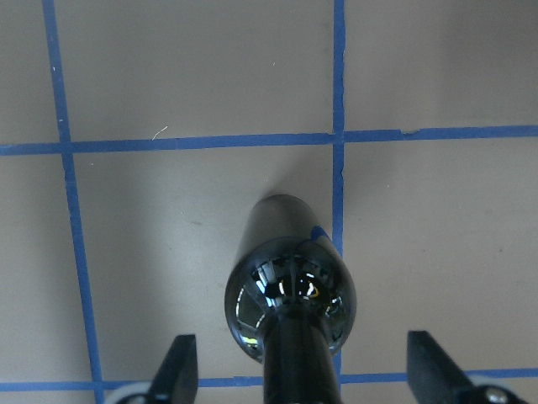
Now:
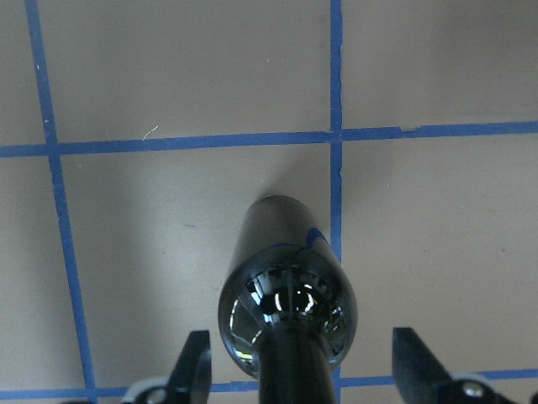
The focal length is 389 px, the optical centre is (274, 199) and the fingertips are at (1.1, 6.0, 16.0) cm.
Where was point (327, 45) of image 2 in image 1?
[330, 50]
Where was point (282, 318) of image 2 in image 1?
[285, 302]
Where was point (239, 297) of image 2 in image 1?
[245, 285]
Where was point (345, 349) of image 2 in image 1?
[344, 336]
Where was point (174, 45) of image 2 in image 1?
[183, 49]
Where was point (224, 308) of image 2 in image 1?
[230, 297]
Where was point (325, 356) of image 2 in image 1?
[326, 340]
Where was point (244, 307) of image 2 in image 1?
[249, 295]
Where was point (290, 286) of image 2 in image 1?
[293, 274]
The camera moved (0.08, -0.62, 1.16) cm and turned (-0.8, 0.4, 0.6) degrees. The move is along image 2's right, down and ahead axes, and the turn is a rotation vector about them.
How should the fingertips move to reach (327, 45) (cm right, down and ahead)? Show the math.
In image 1: (330, 50)
Lens distortion: small
Without the rotation = (330, 50) rotated by (0.8, -0.4, -0.6) degrees = (326, 43)
Disparity in y = 43 - 45 = -2 px, too small to triangulate
Estimated depth ~ 31.3 cm
Right of the camera = (x - centre x) * depth / focal length = (327 - 274) * 31.3 / 389 = 4.3 cm
Down from the camera = (y - centre y) * depth / focal length = (45 - 199) * 31.3 / 389 = -12.4 cm
Offset = (right, down, depth) - fingertips = (4.3, -12.4, 31.3) - (1.1, 6.0, 16.0) = (3.2, -18.4, 15.3) cm
Between the fingers? no
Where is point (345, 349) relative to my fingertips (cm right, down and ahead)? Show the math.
In image 1: (344, 336)
Lens distortion: small
Without the rotation = (344, 336) rotated by (0.8, -0.4, -0.6) degrees = (342, 329)
Disparity in y = 329 - 349 = -20 px
Pixels from centre = 329 - 199 = 130 px
Depth = (focal length * move down - pixels from centre * move ahead) / disparity = (389 * (-0.62) - 130 * 1.16) / (-20) = (-241.18 - 150.8) / (-20) = -391.98 / (-20) = 19.6 cm
Right of the camera = (x - centre x) * depth / focal length = (345 - 274) * 19.6 / 389 = 3.6 cm
Down from the camera = (y - centre y) * depth / focal length = (349 - 199) * 19.6 / 389 = 7.6 cm
Offset = (right, down, depth) - fingertips = (3.6, 7.6, 19.6) - (1.1, 6.0, 16.0) = (2.5, 1.6, 3.6) cm
Between the fingers? no
